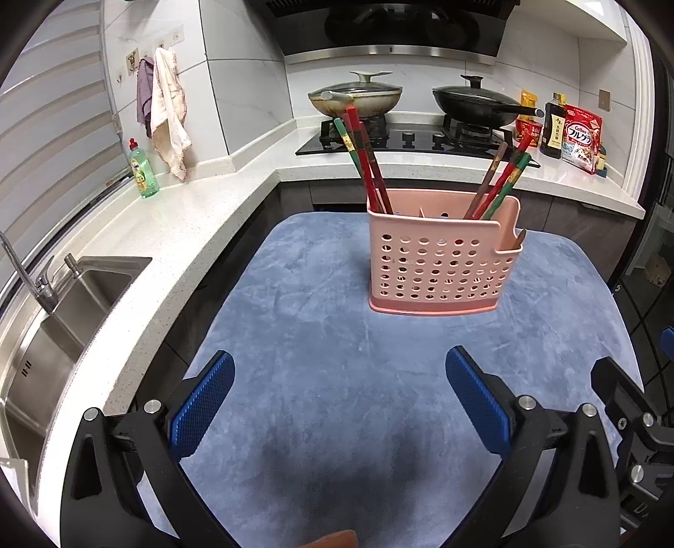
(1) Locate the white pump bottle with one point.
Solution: There isn't a white pump bottle in this view.
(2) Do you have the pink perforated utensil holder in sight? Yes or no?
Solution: Yes.
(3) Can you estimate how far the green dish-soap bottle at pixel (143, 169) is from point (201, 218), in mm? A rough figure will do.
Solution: Approximately 467 millimetres.
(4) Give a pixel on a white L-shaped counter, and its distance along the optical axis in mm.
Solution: (202, 219), 470 millimetres
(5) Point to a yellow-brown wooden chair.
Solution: This photo doesn't show any yellow-brown wooden chair.
